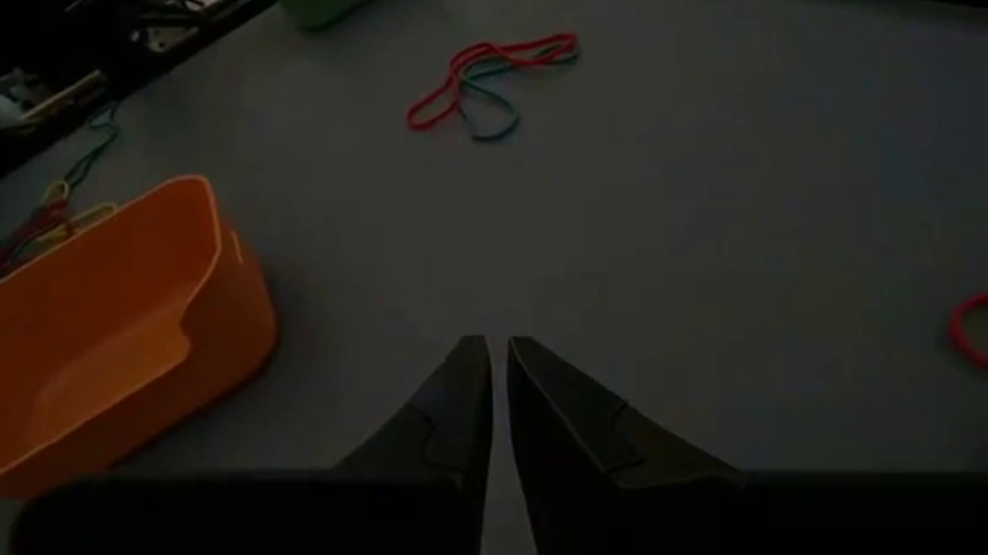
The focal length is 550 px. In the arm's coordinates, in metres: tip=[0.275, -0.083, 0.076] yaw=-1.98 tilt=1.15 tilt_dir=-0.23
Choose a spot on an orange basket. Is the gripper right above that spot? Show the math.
Orange basket: pixel (123, 330)
Going straight down, the gripper lands at: (587, 505)
Offset right in the picture ≈ -0.233 m
Offset up in the picture ≈ 0.118 m
Picture right, in the arm's axes = (cos(yaw), sin(yaw)) = (cos(-1.98), sin(-1.98)) = (-0.398, -0.917)
Picture up, in the arm's axes = (-sin(yaw), cos(yaw)) = (0.917, -0.398)
Move = offset right × picture right + offset up × picture up = -0.233 × (-0.398, -0.917) + 0.118 × (0.917, -0.398) = (0.201, 0.167) m
Goal = tip + move = (0.275, -0.083) + (0.201, 0.167) = (0.476, 0.084) m
Distance to move = √(0.201² + 0.167²) = 0.261 m
Lined up (within 0.02 m)? 0.261 ≥ 0.02, so no
